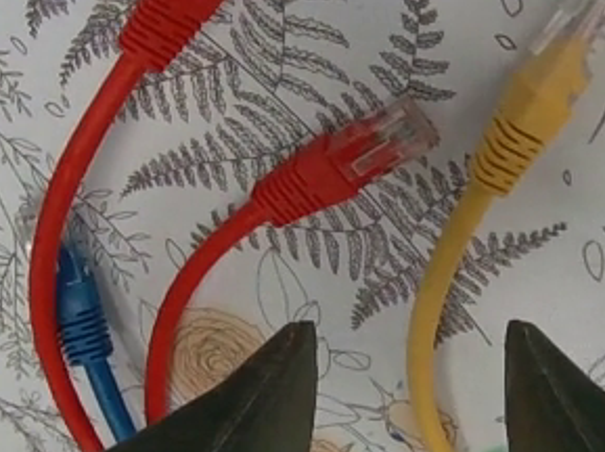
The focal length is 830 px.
Could a parallel gripper set to 0.027 m close around the plug at pixel [340, 162]? (yes/no)
Answer:
Yes.
Estimate the distance between the camera and the plug at pixel [340, 162].
Answer:
Around 0.175 m.
Along whichever side is longest, how long is the plug at pixel [340, 162]?
Answer:
Around 0.042 m.
